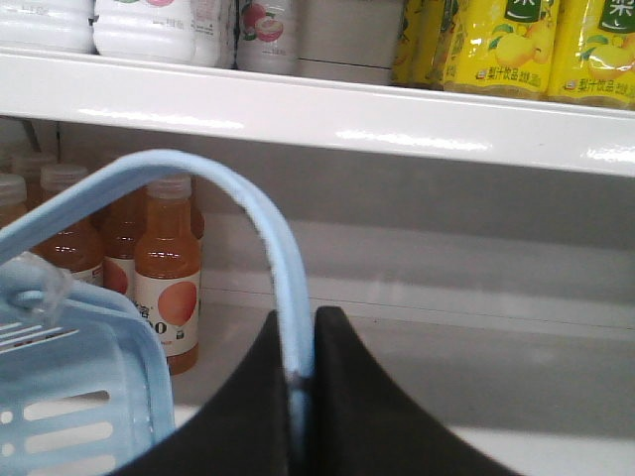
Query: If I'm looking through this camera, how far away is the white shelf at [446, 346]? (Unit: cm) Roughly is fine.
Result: 60 centimetres
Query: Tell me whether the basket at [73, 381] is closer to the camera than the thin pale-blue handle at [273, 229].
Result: No
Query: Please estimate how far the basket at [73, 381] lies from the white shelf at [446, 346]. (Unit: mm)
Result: 476 millimetres
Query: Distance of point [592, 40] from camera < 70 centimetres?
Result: Yes
